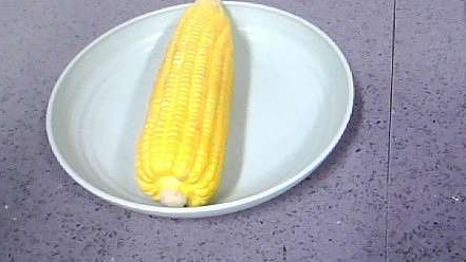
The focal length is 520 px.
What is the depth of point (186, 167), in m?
0.277
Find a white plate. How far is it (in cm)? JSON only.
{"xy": [293, 93], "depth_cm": 36.5}
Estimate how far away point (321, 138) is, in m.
0.325
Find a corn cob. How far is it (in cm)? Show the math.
Position in the image: (182, 141)
Edges: (152, 91), (229, 107)
Span in pixels = sqrt((229 - 152)^2 + (107 - 91)^2) = 79 px
True span: about 4.6 cm
Distance = focal length * true span / span in pixels = 520 * 4.6 / 79 = 30.3 cm
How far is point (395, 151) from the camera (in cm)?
33.3
